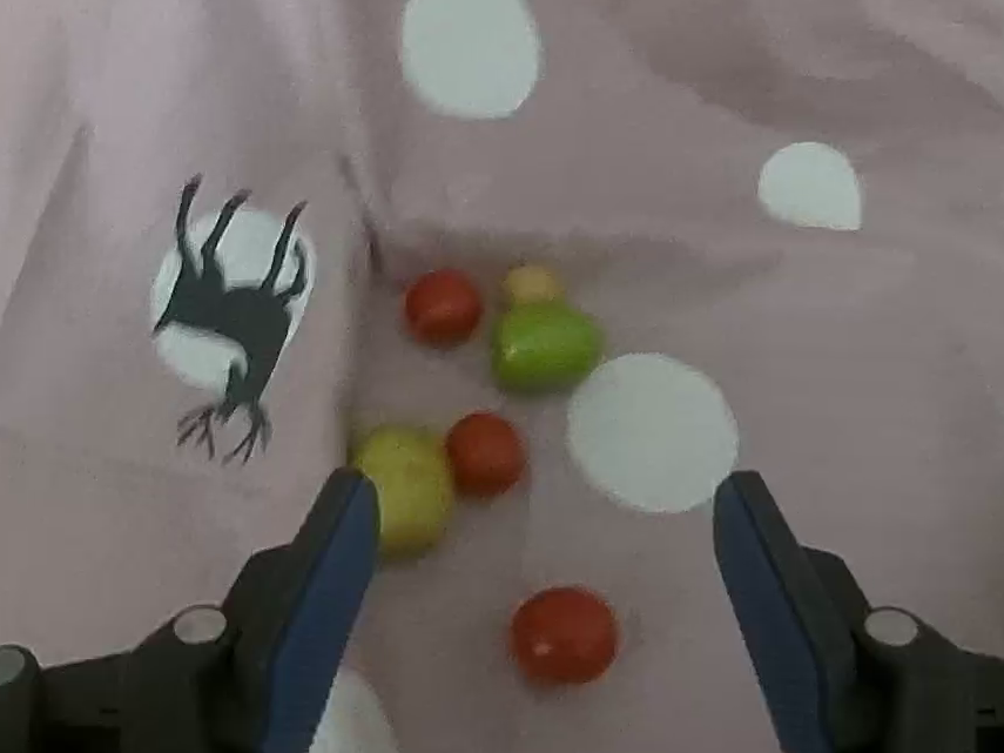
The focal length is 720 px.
> If a cover slid in from the right edge of the image, would the yellow-green fruit seen at (406, 461) be hidden before or after the red tomato seen at (563, 631)? Return JSON.
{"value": "after"}
> With the photo rotated by two full turns, is the yellow-green fruit seen at (406, 461) to the left or right of the red tomato seen at (563, 631)? Return JSON.
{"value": "left"}
